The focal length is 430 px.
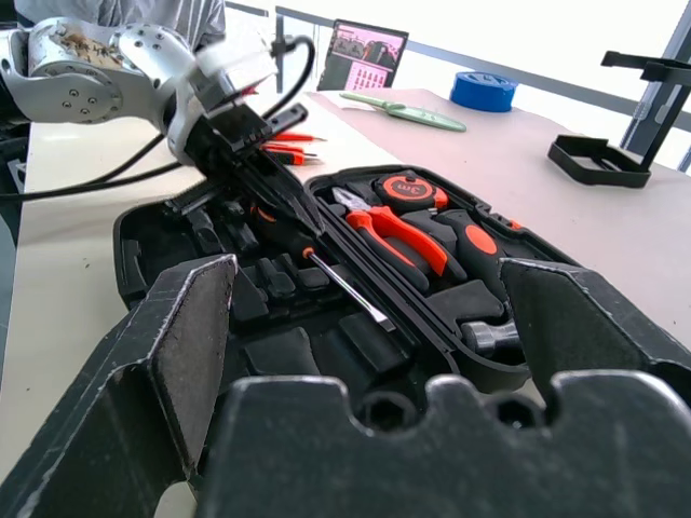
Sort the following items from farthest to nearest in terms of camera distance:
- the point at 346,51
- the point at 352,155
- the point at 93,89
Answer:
the point at 346,51
the point at 352,155
the point at 93,89

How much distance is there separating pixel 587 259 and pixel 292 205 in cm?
28.3

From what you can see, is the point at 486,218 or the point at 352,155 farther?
the point at 352,155

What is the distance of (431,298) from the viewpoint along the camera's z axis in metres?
0.27

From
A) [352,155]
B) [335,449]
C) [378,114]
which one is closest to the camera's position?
[335,449]

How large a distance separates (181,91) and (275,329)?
0.17 meters

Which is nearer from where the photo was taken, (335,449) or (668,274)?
(335,449)

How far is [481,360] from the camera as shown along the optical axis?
0.746ft

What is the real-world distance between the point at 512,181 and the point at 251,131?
37.1 centimetres

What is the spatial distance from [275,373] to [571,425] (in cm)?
17.7

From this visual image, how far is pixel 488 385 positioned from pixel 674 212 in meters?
0.44

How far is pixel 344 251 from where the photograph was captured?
0.29m

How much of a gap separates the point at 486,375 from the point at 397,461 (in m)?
0.20

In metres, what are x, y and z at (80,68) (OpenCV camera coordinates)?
(-0.175, -0.127, 0.286)

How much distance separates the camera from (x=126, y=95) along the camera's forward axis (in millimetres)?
307

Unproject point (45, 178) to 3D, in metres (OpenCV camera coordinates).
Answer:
(-0.282, -0.075, 0.408)

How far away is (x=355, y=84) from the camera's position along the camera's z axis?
1178 mm

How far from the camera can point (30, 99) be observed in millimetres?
293

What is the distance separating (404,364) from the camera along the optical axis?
23.5 cm

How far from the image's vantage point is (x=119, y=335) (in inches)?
2.52

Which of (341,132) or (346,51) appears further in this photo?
(346,51)

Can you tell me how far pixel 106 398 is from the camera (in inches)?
2.24

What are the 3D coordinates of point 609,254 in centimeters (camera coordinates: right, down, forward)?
(25.9, -0.2, 40.5)
